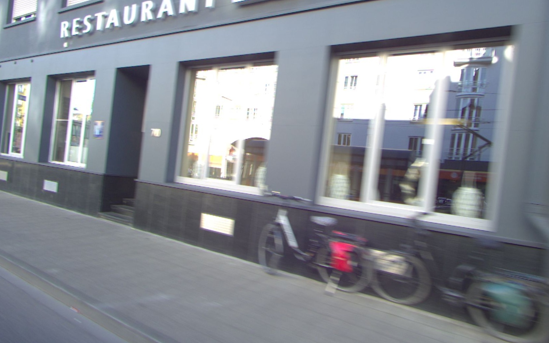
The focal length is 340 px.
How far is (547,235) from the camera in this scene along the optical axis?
3339mm

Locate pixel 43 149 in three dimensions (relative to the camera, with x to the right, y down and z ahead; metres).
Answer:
(-6.42, -0.56, 9.99)

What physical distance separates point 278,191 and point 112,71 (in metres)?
5.33

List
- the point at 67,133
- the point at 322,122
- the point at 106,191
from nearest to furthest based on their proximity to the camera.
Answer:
the point at 322,122, the point at 106,191, the point at 67,133

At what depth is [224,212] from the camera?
5.96 m

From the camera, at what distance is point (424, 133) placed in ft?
38.2

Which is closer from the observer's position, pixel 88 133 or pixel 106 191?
pixel 106 191

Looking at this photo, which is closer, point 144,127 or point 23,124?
point 144,127

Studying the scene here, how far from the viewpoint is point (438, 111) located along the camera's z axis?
14.7 feet

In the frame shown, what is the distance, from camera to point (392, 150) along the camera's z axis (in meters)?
12.6

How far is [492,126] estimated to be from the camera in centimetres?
924

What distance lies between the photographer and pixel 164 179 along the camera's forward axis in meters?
6.99

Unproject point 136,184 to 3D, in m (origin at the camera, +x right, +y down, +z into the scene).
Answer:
(-3.47, 0.32, 8.90)

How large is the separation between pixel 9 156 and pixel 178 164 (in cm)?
771

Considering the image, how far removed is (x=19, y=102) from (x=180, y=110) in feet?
28.3

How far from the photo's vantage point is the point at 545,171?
3.40 metres

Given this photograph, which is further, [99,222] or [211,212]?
[99,222]

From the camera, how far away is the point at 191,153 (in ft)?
25.7

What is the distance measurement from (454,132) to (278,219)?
8.33m

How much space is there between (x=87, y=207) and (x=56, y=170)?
1.70m

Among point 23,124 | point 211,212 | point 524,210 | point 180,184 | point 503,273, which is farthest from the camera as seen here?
point 23,124

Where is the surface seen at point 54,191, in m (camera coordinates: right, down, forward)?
(-5.72, 0.50, 9.26)

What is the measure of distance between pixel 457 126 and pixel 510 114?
23.0ft
